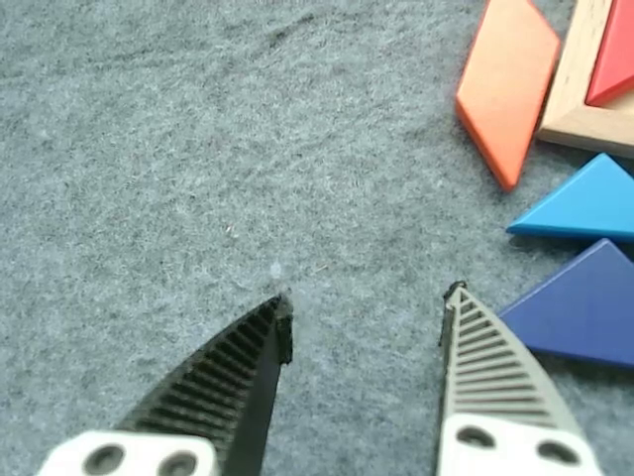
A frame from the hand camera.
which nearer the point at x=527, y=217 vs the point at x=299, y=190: the point at x=527, y=217
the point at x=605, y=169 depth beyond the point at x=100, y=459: 5.4 cm
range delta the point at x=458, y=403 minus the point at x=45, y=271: -9.9 cm
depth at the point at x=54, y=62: 20.7 cm
